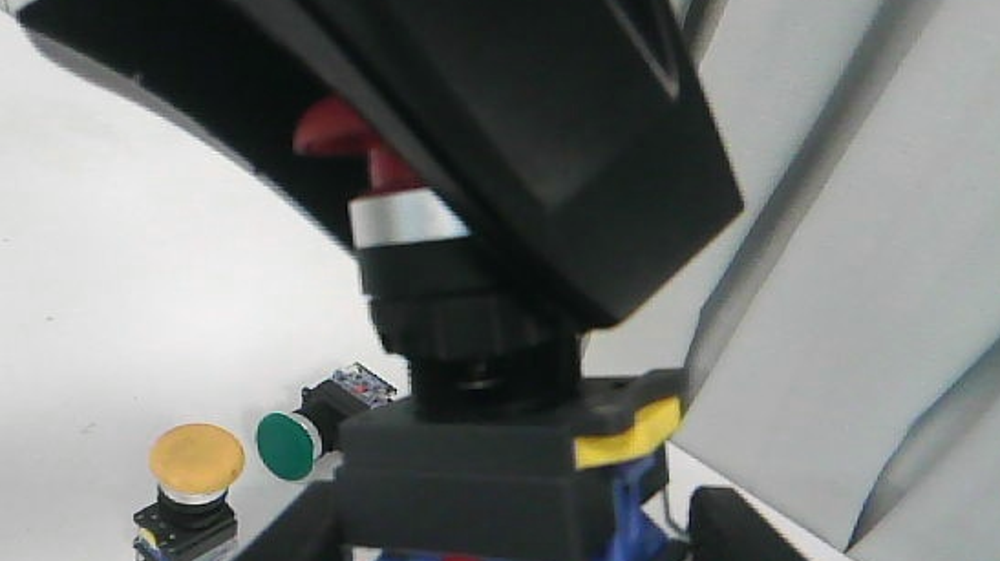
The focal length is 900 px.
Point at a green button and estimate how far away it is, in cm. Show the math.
Location: (284, 443)
Endpoints: (270, 416), (301, 478)
Apparent span = √((301 - 270)² + (478 - 416)²) = 69 px
Physical span ≈ 3.7 cm
Depth = focal length · physical span / apparent span = 900 · 3.7 / 69 = 48.3 cm
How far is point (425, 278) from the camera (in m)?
0.098
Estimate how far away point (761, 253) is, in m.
0.503
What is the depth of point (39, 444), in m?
0.464
